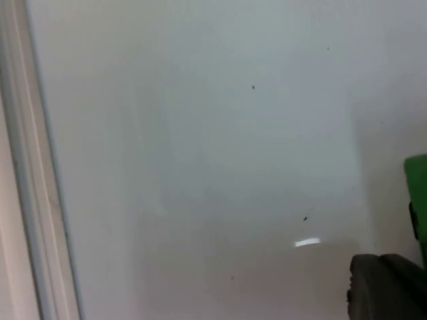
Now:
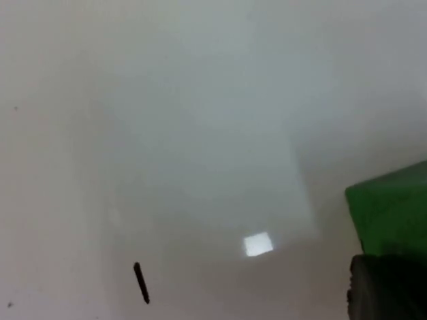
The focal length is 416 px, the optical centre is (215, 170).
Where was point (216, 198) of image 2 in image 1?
out of view
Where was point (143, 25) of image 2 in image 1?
out of view
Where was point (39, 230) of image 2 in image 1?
[315, 165]
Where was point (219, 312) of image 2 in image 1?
out of view
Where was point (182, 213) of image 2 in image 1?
out of view
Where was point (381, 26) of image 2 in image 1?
out of view
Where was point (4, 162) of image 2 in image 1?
[293, 101]
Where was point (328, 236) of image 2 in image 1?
out of view
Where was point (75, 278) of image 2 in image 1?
[341, 212]
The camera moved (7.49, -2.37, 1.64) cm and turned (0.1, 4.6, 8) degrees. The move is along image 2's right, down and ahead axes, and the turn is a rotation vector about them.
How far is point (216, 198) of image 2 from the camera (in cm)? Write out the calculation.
Same point in image 1: out of view, so can't triangulate
Depth ≈ 13.8 cm
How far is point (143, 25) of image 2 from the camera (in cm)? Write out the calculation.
Same point in image 1: out of view, so can't triangulate
Depth ≈ 14.0 cm
